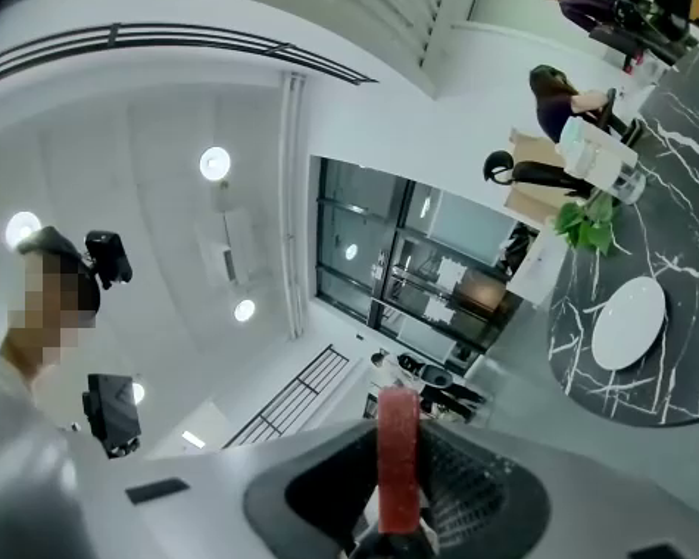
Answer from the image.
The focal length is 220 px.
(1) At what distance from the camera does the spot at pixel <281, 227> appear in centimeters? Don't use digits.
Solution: Four hundred seventy-six centimetres
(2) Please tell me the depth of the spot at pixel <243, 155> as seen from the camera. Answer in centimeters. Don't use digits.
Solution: Four hundred twelve centimetres
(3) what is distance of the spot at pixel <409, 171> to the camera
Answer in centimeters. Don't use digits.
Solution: Three hundred nineteen centimetres
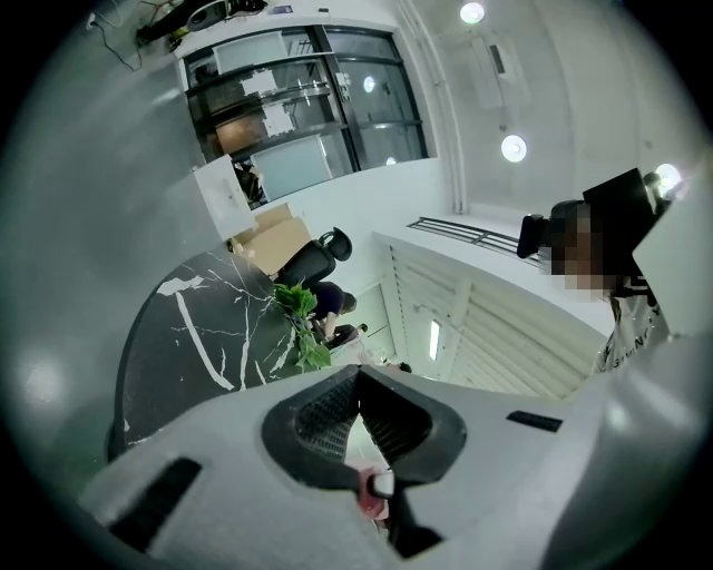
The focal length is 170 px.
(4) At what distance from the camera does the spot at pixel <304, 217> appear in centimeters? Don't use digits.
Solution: Two hundred sixty-nine centimetres
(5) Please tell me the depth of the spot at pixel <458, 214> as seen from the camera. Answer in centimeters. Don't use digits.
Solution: Three hundred seventy-six centimetres
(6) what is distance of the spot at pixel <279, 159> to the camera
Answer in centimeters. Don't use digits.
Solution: Two hundred thirty-nine centimetres
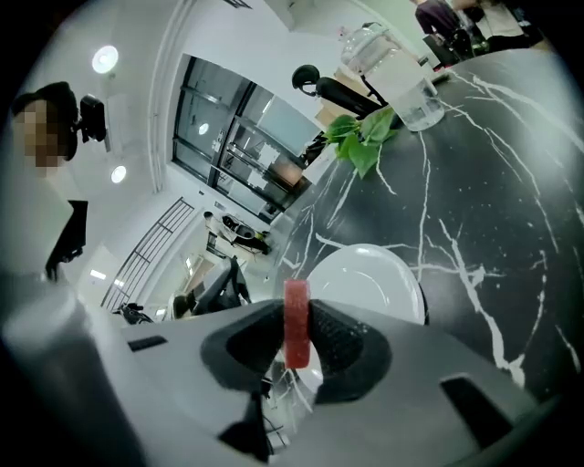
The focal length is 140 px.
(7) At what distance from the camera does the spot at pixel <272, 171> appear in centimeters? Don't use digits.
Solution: Three hundred fifty-six centimetres
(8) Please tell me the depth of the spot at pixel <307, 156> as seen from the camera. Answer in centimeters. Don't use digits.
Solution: Two hundred fifty-two centimetres
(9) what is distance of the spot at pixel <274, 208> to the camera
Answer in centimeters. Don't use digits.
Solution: Four hundred fifty-three centimetres
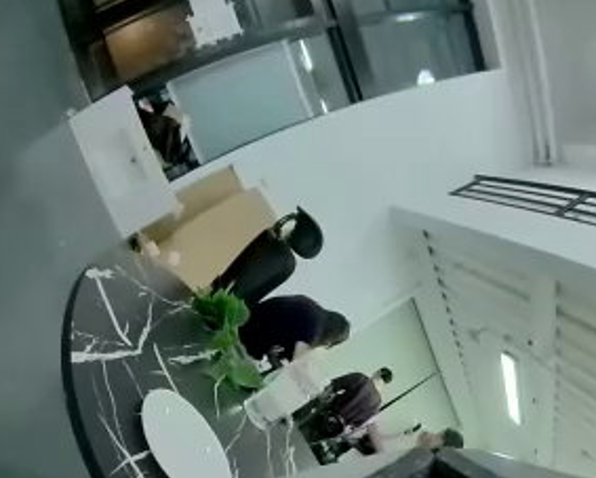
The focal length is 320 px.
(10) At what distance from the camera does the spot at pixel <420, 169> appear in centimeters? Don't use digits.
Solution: Three hundred fifty-nine centimetres
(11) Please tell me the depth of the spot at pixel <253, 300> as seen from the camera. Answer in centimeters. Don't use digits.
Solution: One hundred thirty-three centimetres
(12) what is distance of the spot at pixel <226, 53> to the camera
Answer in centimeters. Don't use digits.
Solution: Three hundred twenty-nine centimetres
